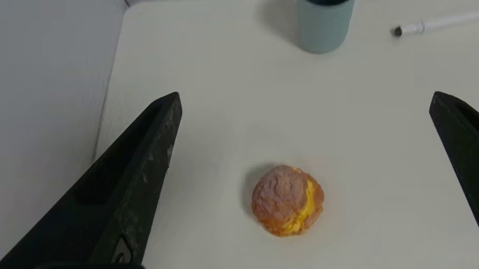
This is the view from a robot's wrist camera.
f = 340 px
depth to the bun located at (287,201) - 35 cm
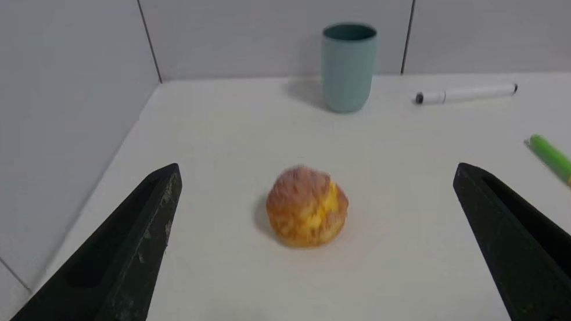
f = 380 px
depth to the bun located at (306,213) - 33 cm
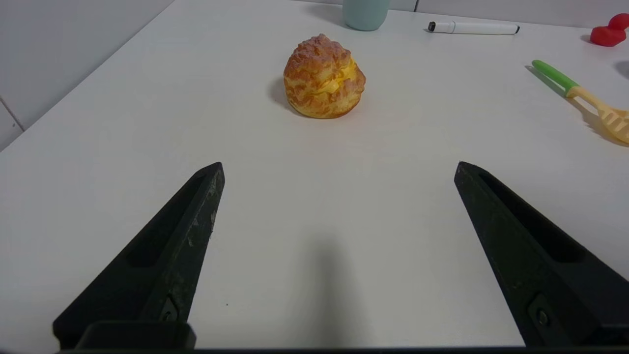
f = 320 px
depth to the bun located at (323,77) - 28 cm
